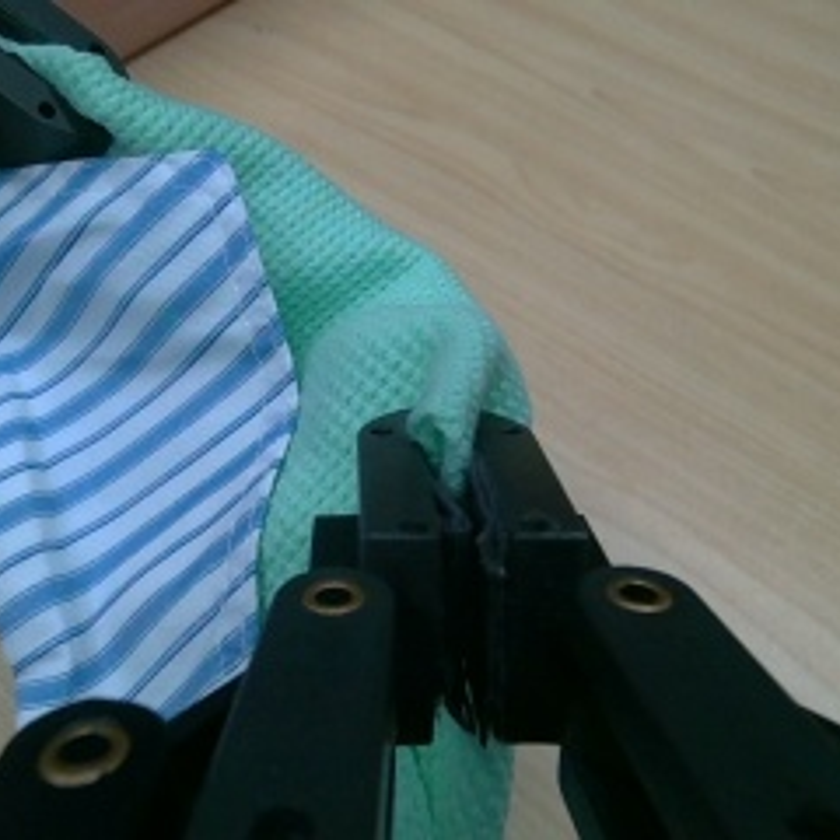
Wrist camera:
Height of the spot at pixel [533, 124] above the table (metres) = 0.000
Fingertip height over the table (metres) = 0.100
